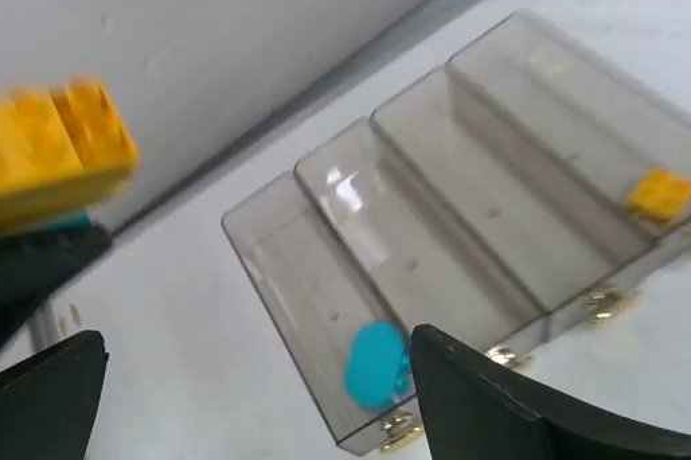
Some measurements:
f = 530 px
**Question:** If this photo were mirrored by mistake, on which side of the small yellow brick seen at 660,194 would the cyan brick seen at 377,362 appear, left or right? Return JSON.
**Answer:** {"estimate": "right"}

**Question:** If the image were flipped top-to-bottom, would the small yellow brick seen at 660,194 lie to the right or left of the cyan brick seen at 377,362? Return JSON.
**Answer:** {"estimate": "right"}

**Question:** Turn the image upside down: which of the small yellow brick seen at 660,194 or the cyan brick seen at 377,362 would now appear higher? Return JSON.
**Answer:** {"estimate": "the cyan brick"}

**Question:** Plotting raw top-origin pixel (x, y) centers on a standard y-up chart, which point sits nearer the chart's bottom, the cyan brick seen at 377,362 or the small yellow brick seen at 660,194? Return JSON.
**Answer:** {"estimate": "the small yellow brick"}

